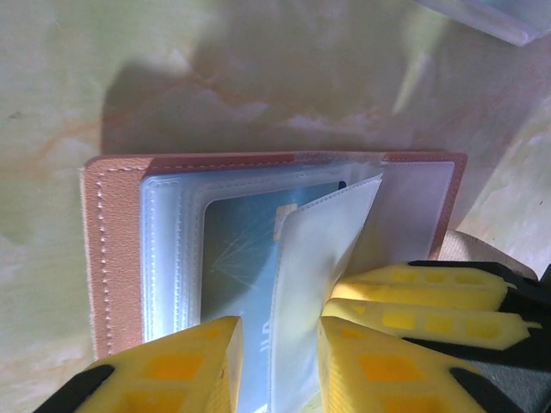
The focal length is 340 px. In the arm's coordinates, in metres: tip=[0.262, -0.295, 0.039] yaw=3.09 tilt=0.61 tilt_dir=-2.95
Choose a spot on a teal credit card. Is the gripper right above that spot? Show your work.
Teal credit card: at (237, 259)
Where the gripper would land: (256, 289)
Gap right in the image ~ -0.006 m
Gap up in the image ~ 0.014 m
Image right, in the arm's axes = (cos(yaw), sin(yaw)) = (cos(3.09), sin(3.09)) = (-0.999, 0.052)
Image up, in the arm's axes = (-sin(yaw), cos(yaw)) = (-0.052, -0.999)
Move = gap right * image right + gap up * image up = -0.006 * (-0.999, 0.052) + 0.014 * (-0.052, -0.999) = (0.005, -0.014) m
New position = tip + move = (0.262, -0.295) + (0.005, -0.014) = (0.267, -0.309) m
Distance to move = sqrt(0.005**2 + (-0.014)**2) = 0.015 m
Lined up (within 0.02 m)? 0.015 < 0.02, so yes
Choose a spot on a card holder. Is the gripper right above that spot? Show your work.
Card holder: at (113, 259)
Where the gripper would land: (256, 289)
Gap right in the image ~ -0.037 m
Gap up in the image ~ 0.017 m
Image right, in the arm's axes = (cos(yaw), sin(yaw)) = (cos(3.09), sin(3.09)) = (-0.999, 0.052)
Image up, in the arm's axes = (-sin(yaw), cos(yaw)) = (-0.052, -0.999)
Move = gap right * image right + gap up * image up = -0.037 * (-0.999, 0.052) + 0.017 * (-0.052, -0.999) = (0.036, -0.019) m
New position = tip + move = (0.262, -0.295) + (0.036, -0.019) = (0.298, -0.314) m
Distance to move = sqrt(0.036**2 + (-0.019)**2) = 0.041 m
Lined up (within 0.02 m)? 0.041 >= 0.02, so no
